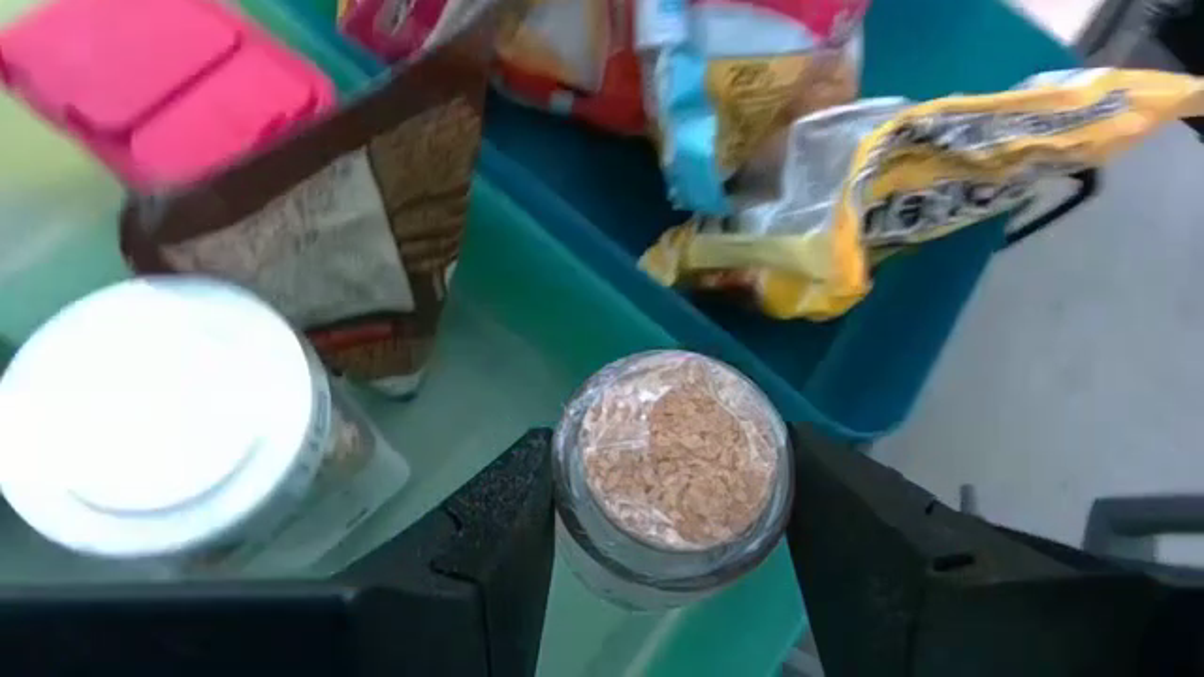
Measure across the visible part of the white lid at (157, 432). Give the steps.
Actual size ≈ 4.5 cm
Opposite edges: (157, 279), (157, 553)
Apparent size = 553 − 279 = 274 px
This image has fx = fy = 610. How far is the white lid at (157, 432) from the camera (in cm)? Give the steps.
Depth = focal length × actual size ÷ apparent size = 610 × 4.5 ÷ 274 = 10.0 cm
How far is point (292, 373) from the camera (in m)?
0.104
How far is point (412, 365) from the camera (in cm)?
19.1
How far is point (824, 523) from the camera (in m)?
0.082
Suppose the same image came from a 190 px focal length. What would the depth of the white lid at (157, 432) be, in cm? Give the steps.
Depth = focal length × actual size ÷ apparent size = 190 × 4.5 ÷ 274 = 3.1 cm
